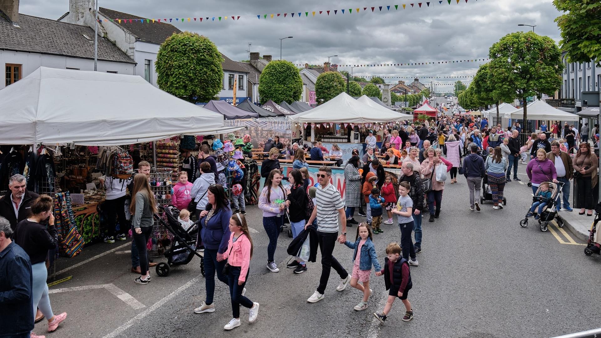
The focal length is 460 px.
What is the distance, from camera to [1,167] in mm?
8531

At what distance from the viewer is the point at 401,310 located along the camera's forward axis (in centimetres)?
624

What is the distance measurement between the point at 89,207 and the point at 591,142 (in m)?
37.9

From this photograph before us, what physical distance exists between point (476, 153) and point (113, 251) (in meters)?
9.26

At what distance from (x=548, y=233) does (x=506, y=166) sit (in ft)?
14.7

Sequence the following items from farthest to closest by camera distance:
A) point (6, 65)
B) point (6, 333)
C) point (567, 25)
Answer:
point (6, 65), point (567, 25), point (6, 333)

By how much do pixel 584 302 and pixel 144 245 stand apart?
6.50m

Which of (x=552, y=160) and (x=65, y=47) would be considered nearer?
(x=552, y=160)

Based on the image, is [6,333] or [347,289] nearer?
[6,333]

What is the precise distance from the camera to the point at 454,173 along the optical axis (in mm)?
17516

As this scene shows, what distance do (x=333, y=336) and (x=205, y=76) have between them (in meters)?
28.8

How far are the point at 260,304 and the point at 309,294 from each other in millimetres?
785

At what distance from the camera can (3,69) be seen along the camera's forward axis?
86.6 ft

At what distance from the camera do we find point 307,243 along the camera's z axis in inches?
277

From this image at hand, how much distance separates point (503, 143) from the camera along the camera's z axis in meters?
15.6

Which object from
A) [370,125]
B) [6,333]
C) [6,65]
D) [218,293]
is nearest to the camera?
[6,333]

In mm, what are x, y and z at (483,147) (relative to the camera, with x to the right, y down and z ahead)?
(7830, -916, 19844)

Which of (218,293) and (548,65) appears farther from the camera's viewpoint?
(548,65)

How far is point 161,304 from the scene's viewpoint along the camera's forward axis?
6512 millimetres

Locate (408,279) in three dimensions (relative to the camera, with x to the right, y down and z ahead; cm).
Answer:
(133, 137, 574)

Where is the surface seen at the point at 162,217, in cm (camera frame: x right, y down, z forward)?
(-240, 85, 809)

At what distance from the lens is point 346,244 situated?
22.3 ft

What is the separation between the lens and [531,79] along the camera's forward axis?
1315 inches
